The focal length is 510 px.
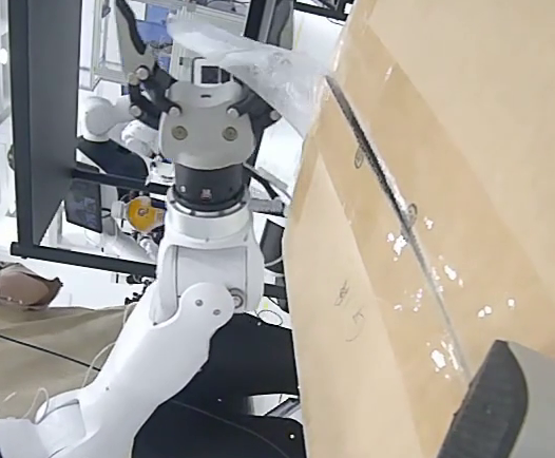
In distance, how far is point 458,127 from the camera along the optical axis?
0.545ft

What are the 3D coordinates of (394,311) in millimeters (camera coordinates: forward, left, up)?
(180, -40, -32)

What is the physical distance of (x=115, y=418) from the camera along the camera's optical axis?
0.530 m

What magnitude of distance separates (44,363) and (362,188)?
2.763 ft

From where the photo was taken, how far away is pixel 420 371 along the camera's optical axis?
0.155 meters

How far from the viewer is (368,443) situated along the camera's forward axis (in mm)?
176

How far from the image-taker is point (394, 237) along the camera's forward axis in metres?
0.192

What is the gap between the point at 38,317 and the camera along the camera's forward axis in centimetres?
95.5

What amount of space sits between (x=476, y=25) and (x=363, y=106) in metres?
0.082

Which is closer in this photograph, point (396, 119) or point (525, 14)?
point (525, 14)

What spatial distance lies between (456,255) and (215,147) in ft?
0.956

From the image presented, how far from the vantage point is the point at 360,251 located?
0.220m

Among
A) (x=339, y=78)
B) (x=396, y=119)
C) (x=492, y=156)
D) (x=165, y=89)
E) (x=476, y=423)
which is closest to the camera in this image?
(x=476, y=423)

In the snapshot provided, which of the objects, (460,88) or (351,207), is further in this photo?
(351,207)

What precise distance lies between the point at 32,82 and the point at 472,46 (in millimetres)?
656

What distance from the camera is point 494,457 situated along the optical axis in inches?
3.03

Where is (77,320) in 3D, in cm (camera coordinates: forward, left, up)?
(97.0, 40.0, -19.0)

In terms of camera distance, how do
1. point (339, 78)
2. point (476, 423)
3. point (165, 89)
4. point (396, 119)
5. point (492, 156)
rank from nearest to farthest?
point (476, 423) → point (492, 156) → point (396, 119) → point (339, 78) → point (165, 89)

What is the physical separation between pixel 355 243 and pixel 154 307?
317mm

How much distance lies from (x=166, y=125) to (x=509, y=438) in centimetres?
36.8

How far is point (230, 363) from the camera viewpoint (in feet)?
3.269

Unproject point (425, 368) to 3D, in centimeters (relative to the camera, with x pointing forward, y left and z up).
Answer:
(15.3, -4.5, -4.4)

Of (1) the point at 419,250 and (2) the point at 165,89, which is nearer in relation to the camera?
(1) the point at 419,250
